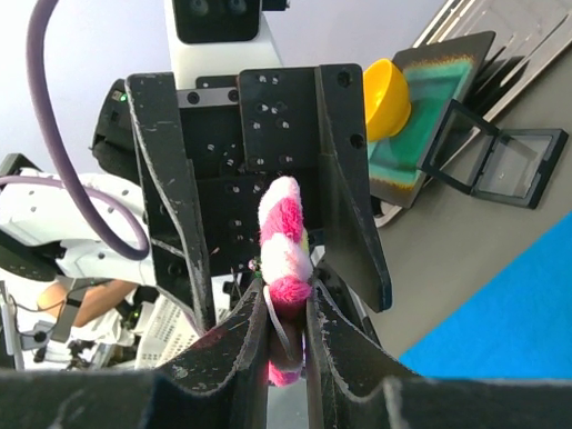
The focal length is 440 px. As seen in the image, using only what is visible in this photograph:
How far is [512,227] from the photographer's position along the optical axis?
366mm

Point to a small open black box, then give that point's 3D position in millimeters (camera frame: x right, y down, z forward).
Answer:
[501, 162], at (201, -48, 398)

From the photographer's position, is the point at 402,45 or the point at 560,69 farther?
the point at 402,45

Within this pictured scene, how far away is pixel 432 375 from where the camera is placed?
37.8 centimetres

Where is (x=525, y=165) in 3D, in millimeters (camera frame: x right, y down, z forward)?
(209, -43, 371)

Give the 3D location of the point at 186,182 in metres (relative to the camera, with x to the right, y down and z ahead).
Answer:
(-0.040, -0.013, 0.176)

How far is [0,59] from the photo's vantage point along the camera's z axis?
2.159ft

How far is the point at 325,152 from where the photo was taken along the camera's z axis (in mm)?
211

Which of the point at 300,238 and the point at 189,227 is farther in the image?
the point at 189,227

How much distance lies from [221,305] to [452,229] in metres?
0.262

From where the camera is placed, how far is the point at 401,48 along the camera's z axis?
27.98 inches

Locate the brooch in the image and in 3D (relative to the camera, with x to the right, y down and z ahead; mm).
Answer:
(281,237), at (-1, 7, 125)

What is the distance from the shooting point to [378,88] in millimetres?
571

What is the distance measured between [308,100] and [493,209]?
0.837ft

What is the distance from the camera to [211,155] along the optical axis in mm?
212

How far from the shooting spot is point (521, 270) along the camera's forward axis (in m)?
0.340

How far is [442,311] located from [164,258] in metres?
0.294

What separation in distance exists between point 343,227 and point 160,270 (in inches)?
3.37

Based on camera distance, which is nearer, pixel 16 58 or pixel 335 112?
pixel 335 112
